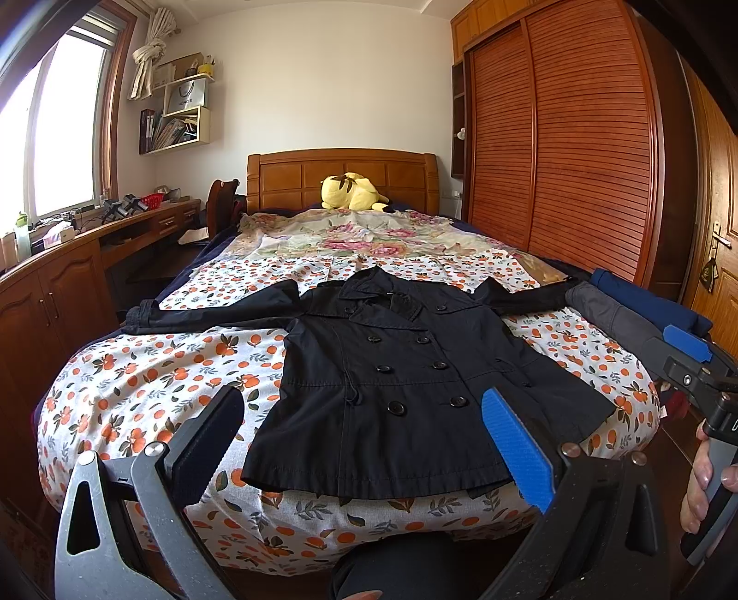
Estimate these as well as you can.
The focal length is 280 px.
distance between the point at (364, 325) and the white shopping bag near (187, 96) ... 1.98 metres
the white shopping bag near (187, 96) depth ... 1.21 metres
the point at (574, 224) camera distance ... 0.84 metres
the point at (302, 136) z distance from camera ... 1.70 metres
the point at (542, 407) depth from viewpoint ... 0.31 metres
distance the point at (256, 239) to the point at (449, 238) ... 0.90 metres
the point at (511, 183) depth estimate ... 1.26 metres
